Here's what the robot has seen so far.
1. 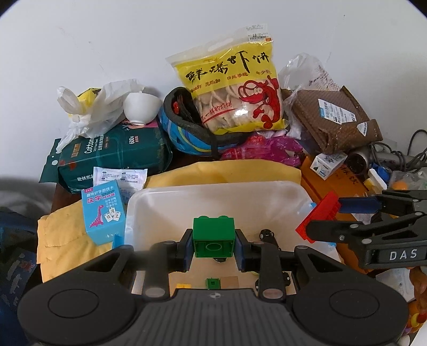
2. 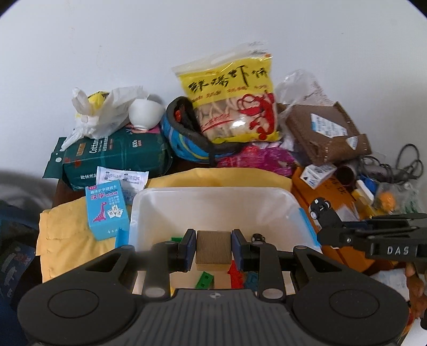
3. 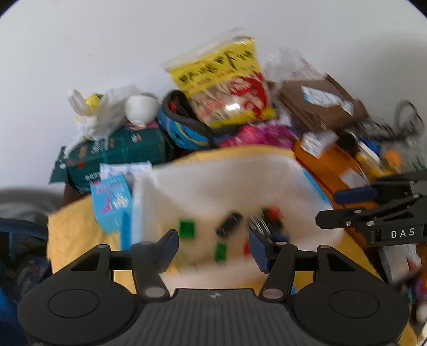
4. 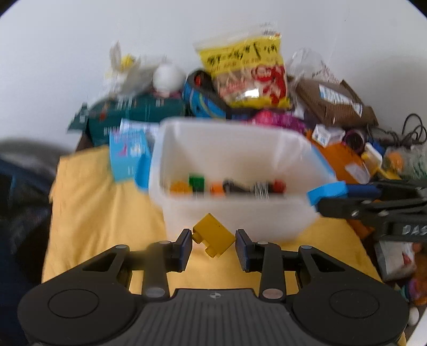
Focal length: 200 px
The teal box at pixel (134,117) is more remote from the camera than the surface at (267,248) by 356 millimetres.
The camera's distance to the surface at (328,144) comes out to 453 millimetres.
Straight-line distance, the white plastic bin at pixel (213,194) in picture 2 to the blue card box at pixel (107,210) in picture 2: 207 millimetres.
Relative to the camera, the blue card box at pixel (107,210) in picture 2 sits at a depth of 341 millimetres.
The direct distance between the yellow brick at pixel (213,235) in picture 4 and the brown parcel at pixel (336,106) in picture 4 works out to 516 millimetres.
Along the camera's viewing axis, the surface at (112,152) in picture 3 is 430 millimetres out.
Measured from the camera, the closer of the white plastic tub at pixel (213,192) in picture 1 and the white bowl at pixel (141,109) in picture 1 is the white plastic tub.
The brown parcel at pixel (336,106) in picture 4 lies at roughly 435 millimetres from the camera.
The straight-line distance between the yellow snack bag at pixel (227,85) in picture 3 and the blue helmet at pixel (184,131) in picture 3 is 170 millimetres.
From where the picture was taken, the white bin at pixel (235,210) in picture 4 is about 236 millimetres away.
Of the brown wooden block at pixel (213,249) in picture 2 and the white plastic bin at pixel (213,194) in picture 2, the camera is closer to the brown wooden block.
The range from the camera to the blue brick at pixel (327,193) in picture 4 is 177 millimetres.
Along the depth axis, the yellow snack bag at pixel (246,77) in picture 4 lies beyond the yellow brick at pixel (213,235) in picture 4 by 359 millimetres.
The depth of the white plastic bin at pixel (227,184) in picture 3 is 359 millimetres.
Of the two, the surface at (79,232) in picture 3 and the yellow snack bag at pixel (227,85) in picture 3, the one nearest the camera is the surface at (79,232) in picture 3.
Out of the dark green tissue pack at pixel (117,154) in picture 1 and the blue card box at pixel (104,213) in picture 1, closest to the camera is the blue card box.
